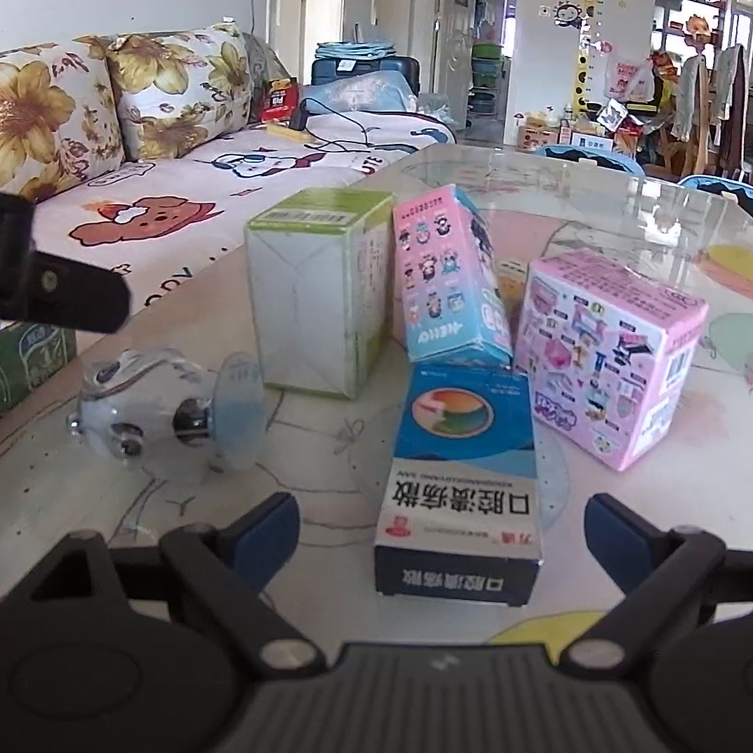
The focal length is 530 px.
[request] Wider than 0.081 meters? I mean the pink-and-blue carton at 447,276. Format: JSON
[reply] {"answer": false}
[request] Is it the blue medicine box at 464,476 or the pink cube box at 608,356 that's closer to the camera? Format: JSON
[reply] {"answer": "blue medicine box"}
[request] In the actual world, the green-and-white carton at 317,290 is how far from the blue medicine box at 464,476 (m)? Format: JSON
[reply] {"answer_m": 0.093}
